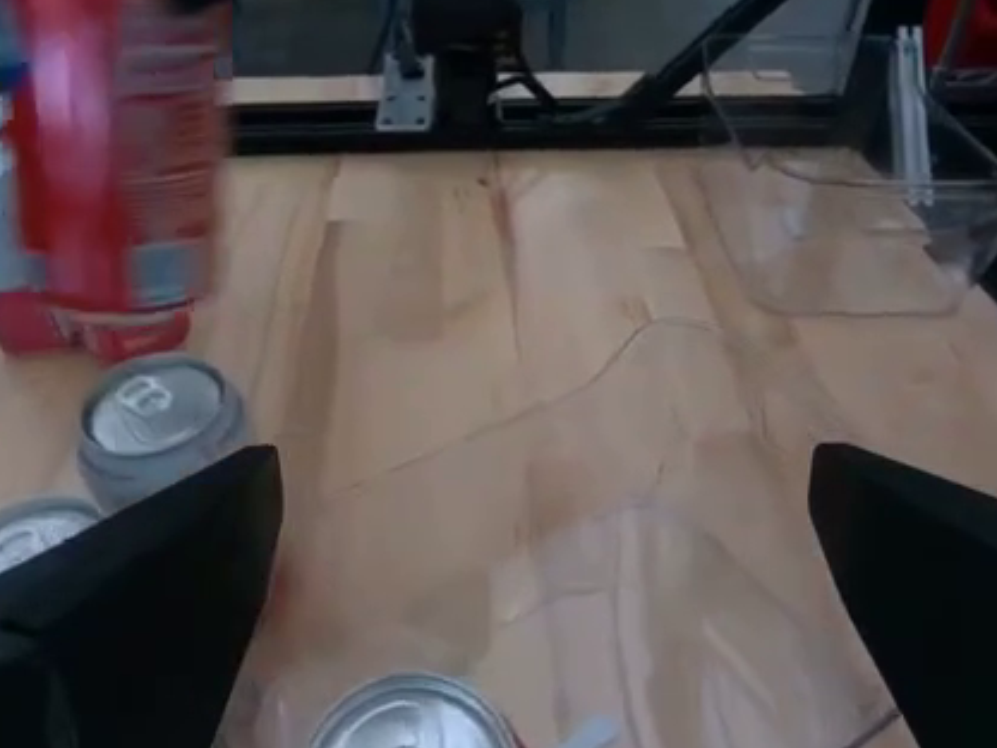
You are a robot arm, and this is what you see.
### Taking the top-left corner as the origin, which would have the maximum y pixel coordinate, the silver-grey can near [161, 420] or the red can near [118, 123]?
the silver-grey can

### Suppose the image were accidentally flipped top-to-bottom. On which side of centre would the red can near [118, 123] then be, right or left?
left

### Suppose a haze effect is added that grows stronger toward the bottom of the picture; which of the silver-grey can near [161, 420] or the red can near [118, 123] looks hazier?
the silver-grey can

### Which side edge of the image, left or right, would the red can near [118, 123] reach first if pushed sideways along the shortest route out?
left

